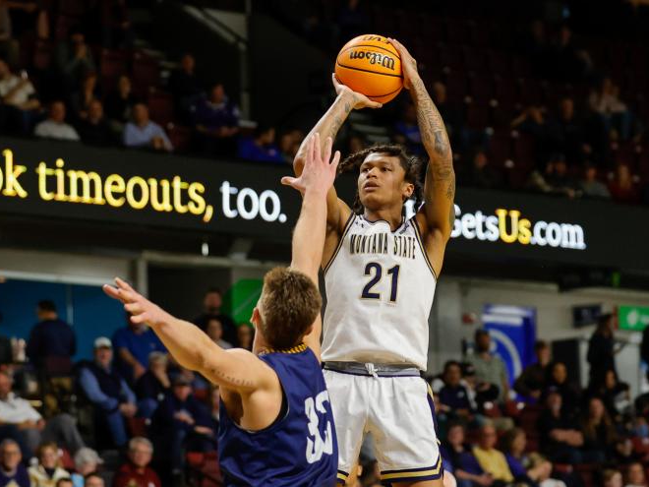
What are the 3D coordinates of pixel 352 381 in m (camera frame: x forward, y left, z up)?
(7.30, -0.14, -0.66)

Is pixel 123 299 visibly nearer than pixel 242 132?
Yes

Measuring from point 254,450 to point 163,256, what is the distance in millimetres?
12901

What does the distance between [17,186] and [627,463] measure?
7422mm

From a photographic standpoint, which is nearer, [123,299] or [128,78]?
[123,299]

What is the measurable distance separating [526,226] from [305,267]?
36.9 ft

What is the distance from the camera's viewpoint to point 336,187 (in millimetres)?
15541

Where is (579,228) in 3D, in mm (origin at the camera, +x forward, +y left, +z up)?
(17357, -2924, 169)

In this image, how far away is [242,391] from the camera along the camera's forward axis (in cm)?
528

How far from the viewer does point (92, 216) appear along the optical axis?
14261 mm

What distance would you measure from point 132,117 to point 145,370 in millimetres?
2899

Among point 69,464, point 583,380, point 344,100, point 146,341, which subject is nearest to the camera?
point 344,100

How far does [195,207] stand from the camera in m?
14.9

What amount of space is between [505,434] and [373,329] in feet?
29.5

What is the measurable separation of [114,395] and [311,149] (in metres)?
8.09

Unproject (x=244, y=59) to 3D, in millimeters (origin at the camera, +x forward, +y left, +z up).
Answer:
(20194, 1071, 2457)

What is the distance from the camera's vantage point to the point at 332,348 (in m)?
7.35

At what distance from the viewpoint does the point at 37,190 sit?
45.7 ft

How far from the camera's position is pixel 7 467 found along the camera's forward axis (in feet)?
39.5

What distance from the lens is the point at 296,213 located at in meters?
15.5

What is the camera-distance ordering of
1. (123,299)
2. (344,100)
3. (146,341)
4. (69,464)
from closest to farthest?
(123,299)
(344,100)
(69,464)
(146,341)

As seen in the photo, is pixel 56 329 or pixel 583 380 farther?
pixel 583 380

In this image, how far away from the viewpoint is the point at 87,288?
18.3 meters
